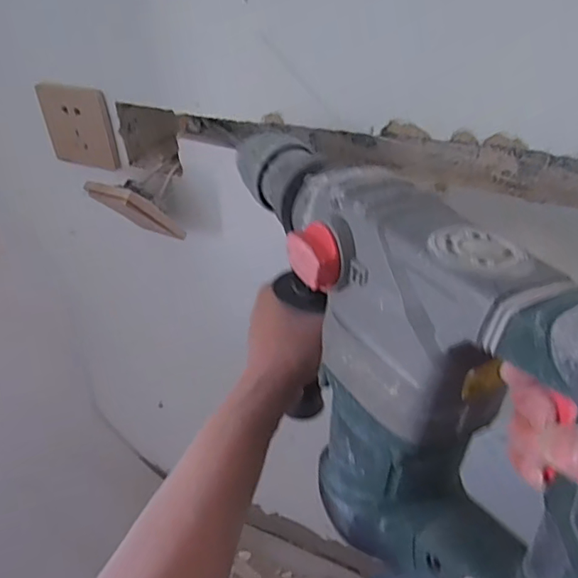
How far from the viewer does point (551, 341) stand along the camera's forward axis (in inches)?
8.14

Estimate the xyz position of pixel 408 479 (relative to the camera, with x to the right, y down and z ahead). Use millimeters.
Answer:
(72, 115, 321)

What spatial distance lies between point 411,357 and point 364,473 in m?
0.105

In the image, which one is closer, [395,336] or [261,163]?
[395,336]

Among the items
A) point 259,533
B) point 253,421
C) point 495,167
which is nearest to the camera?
point 253,421

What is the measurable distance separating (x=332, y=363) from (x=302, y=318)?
7.2 cm

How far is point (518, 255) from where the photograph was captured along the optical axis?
259mm

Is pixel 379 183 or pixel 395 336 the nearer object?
pixel 395 336

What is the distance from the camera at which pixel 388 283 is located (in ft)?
0.917

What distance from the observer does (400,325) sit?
27.4cm

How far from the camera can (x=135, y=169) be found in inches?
22.94

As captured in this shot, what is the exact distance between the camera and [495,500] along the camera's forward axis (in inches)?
13.08

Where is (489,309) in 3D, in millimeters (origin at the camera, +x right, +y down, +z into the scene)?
(88, 9, 232)

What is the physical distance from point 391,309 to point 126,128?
0.409m

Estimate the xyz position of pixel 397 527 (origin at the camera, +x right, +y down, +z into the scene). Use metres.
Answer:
(0.068, 0.148, 0.330)

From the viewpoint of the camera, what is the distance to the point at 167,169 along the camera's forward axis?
22.24 inches

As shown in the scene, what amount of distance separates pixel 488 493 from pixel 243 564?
2.229ft

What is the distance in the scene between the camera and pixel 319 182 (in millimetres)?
328

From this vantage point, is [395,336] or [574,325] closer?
[574,325]

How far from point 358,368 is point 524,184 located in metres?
0.234

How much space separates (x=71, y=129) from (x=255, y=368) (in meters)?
0.357

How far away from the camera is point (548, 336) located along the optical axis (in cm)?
20.7

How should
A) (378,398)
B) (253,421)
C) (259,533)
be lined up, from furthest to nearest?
(259,533) > (253,421) > (378,398)
